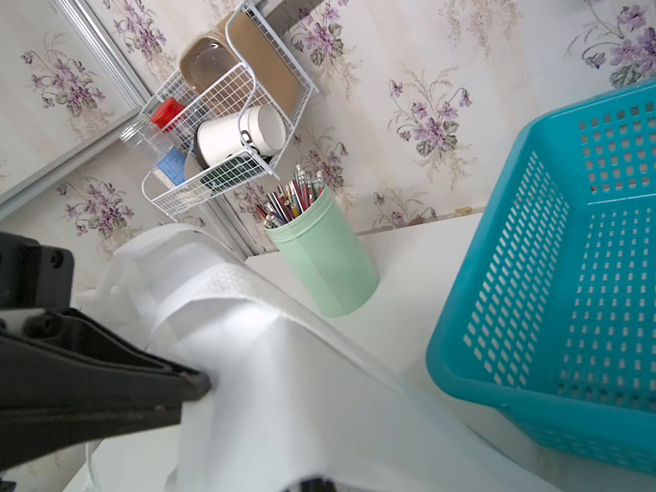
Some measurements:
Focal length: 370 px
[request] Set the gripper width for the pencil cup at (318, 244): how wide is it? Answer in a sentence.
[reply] I'd put it at 0.096 m.
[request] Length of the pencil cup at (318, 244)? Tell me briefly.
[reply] About 0.151 m.
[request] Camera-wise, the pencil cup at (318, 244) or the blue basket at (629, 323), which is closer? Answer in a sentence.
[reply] The blue basket sits closer.
